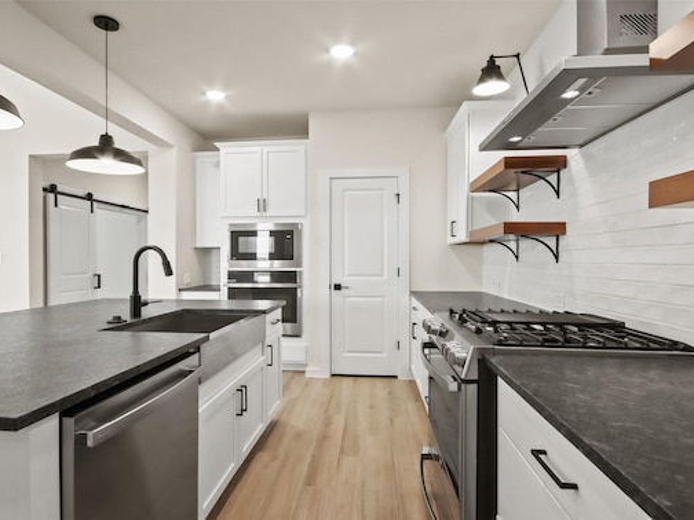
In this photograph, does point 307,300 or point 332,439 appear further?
point 307,300

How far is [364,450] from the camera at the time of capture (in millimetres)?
2506

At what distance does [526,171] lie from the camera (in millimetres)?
2268

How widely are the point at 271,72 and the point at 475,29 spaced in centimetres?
156

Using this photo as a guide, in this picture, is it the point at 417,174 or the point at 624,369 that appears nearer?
the point at 624,369

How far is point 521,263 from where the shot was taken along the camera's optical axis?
2905 mm

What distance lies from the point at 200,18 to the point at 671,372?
291 cm

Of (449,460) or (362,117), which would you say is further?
(362,117)

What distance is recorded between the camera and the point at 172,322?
2225 millimetres

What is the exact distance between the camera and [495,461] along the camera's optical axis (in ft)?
4.53

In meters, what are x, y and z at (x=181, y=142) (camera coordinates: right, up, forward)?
(-1.85, 1.30, 4.26)

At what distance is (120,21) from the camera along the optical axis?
7.95 ft

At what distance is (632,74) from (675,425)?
1.01 metres

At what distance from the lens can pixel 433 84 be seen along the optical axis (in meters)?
3.46

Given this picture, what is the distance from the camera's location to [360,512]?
1.91 metres

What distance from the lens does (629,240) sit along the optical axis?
67.0 inches

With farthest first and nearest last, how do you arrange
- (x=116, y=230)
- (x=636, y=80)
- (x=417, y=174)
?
(x=116, y=230) → (x=417, y=174) → (x=636, y=80)

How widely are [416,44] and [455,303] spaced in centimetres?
185

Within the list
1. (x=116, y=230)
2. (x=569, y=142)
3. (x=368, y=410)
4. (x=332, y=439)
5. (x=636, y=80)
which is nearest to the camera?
(x=636, y=80)

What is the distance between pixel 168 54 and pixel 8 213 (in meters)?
2.60

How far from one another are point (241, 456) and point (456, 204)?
8.36ft

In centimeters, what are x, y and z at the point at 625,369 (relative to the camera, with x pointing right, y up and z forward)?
(80, -32, 118)

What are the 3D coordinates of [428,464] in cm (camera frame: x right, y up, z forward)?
(48, -120, 234)
